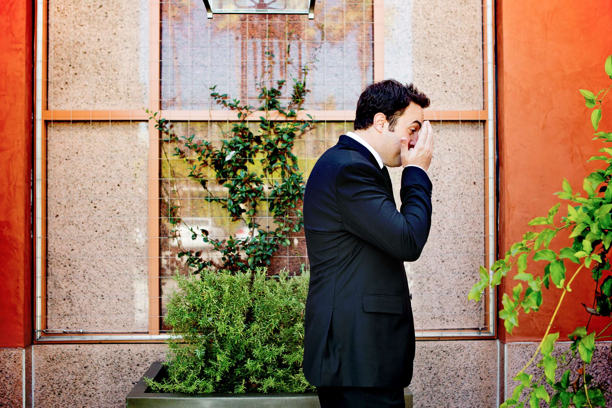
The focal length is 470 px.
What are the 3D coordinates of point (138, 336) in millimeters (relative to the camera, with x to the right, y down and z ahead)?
(-1282, 1017, 3566)

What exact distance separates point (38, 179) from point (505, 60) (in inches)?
143

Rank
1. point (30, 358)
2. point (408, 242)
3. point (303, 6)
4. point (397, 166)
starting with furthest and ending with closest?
point (30, 358), point (303, 6), point (397, 166), point (408, 242)

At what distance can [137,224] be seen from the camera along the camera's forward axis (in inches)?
144

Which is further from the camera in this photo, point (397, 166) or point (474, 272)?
point (474, 272)

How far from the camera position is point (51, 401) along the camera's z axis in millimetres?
3510

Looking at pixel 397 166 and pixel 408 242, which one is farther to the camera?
pixel 397 166

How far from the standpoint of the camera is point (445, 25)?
12.2 ft

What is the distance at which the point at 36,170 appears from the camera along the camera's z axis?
3.56m

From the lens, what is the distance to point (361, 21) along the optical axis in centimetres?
375

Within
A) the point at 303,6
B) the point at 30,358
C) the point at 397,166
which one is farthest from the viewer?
the point at 30,358

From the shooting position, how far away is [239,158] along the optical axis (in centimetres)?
366

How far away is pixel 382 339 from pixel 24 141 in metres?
3.06

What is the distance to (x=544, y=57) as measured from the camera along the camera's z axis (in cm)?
343

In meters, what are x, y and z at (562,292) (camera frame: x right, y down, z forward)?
(1.96, 0.68, 3.56)

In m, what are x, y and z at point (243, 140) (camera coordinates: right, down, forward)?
(-0.49, -0.49, 3.64)

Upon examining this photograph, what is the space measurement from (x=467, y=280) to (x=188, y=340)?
2156mm

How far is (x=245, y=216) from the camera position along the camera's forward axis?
370cm

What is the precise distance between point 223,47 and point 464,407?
338 cm

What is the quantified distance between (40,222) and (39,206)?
0.13 meters

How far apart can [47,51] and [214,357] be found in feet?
8.79

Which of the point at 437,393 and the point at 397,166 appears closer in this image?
the point at 397,166

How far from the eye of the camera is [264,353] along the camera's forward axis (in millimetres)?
2918
